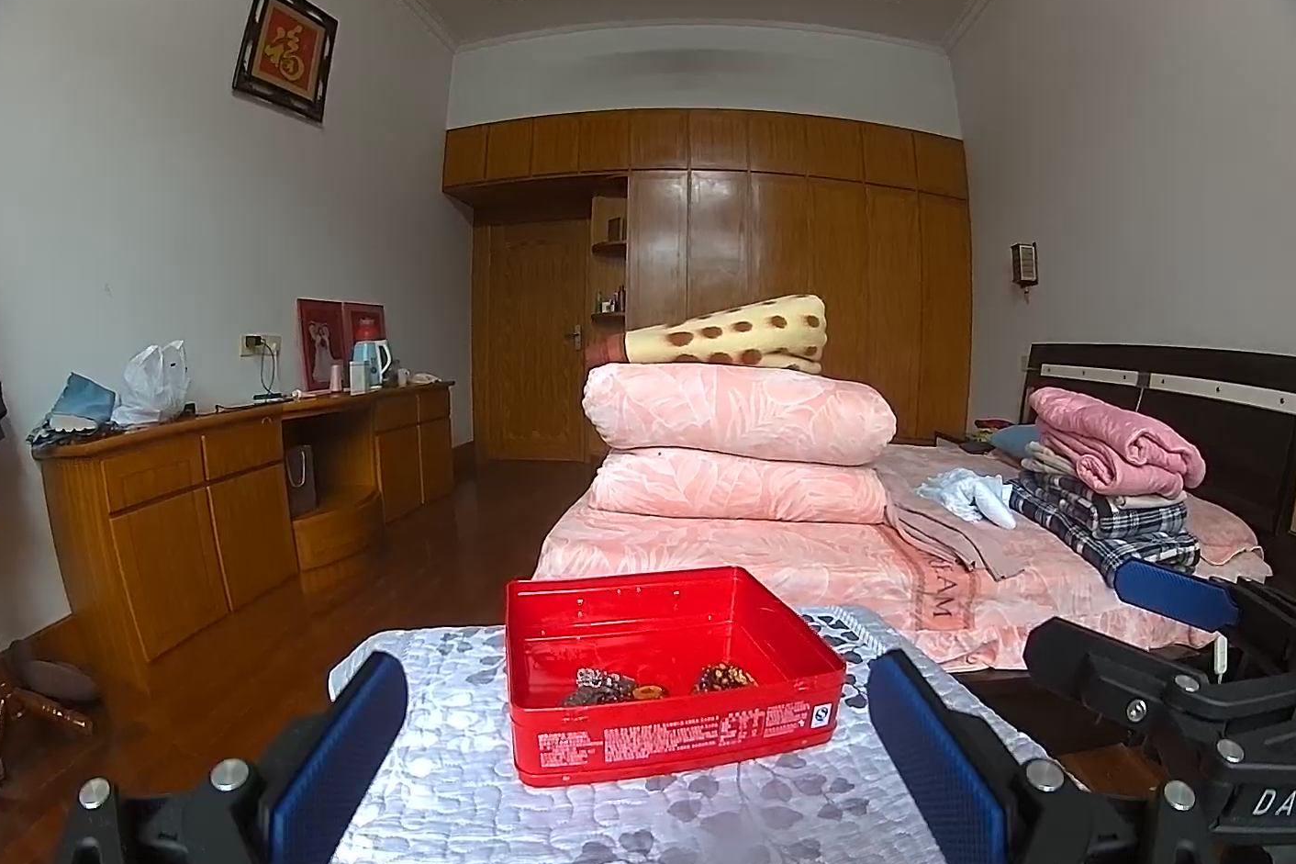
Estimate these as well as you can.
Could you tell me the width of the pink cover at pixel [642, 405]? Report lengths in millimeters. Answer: ~178mm
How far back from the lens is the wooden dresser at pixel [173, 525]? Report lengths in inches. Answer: ~45.7in
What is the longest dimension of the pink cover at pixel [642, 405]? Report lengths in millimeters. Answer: ~650mm
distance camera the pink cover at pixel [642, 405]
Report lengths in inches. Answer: ~44.1in
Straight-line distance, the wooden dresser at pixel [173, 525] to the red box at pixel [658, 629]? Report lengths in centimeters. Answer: ~142.5cm
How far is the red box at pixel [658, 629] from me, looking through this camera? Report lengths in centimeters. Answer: ~58.3cm
